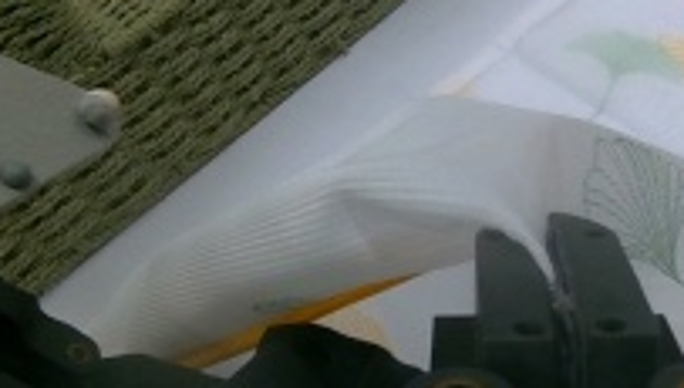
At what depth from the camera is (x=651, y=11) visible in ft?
1.085

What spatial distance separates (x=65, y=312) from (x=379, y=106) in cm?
16.4

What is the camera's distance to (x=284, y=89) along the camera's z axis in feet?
1.224

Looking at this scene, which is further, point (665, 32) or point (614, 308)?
point (665, 32)

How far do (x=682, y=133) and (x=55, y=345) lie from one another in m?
0.240

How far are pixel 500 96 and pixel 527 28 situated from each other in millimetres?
46

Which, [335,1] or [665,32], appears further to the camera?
[335,1]

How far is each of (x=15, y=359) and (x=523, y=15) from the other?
0.917 feet

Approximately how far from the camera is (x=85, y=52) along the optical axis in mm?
314

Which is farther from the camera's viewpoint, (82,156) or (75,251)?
(75,251)

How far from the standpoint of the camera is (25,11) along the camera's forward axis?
295 millimetres

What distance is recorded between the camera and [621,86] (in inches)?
12.19

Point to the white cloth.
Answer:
[439, 190]

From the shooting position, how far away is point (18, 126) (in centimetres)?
11.2

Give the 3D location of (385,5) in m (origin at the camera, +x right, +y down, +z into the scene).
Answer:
(0.024, -0.098, 0.388)

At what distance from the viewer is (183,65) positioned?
1.113ft

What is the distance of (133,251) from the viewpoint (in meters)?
0.347

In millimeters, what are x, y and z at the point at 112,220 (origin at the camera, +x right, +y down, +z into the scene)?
(-99, 13, 350)
